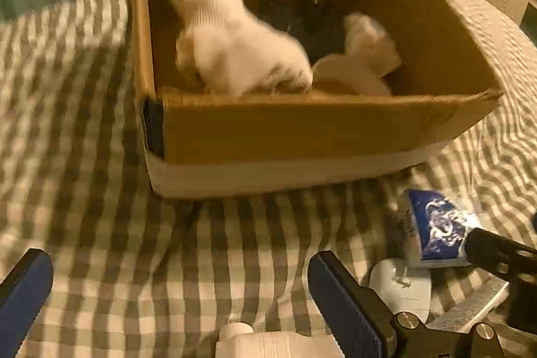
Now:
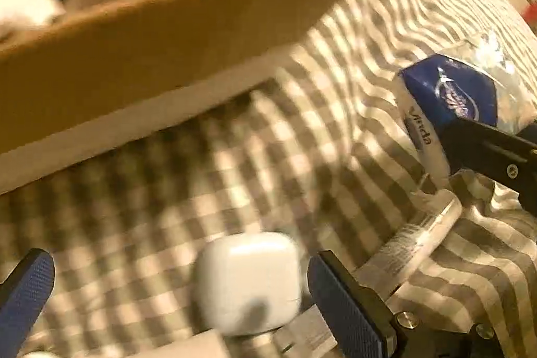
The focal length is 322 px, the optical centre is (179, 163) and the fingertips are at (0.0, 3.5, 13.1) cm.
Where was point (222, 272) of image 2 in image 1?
[387, 283]
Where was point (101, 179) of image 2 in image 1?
[314, 203]
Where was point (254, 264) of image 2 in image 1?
[406, 281]
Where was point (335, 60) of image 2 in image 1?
[464, 156]
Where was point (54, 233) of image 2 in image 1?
[274, 236]
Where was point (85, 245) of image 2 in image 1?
[296, 249]
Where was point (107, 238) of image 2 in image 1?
[312, 247]
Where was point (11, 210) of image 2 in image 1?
[241, 210]
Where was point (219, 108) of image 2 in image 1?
[393, 174]
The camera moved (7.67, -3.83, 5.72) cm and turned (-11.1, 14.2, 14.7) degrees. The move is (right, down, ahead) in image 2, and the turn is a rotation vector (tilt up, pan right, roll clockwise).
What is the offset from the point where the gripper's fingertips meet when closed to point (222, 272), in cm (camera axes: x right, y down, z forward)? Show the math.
Same point in image 1: (387, 283)
Lens distortion: too large to triangulate
Estimated depth ≈ 13.7 cm
Right of the camera ≈ 1.9 cm
Down from the camera ≈ 4.9 cm
Offset = (right, down, depth) - fingertips = (1.9, 4.9, 13.7) - (0.0, 3.5, 13.1) = (1.9, 1.4, 0.6) cm
Is that point where the fingertips would close? maybe
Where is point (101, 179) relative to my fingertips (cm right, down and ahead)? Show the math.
Same point in image 1: (314, 203)
Lens distortion: too large to triangulate
Estimated depth ≈ 16.1 cm
Right of the camera = (x - centre x) · depth / focal length = (101 - 179) · 16.1 / 322 = -3.9 cm
Down from the camera = (y - centre y) · depth / focal length = (179 - 163) · 16.1 / 322 = 0.8 cm
Offset = (right, down, depth) - fingertips = (-3.9, 0.8, 16.1) - (0.0, 3.5, 13.1) = (-3.9, -2.7, 3.0) cm
Is that point where the fingertips would close? no
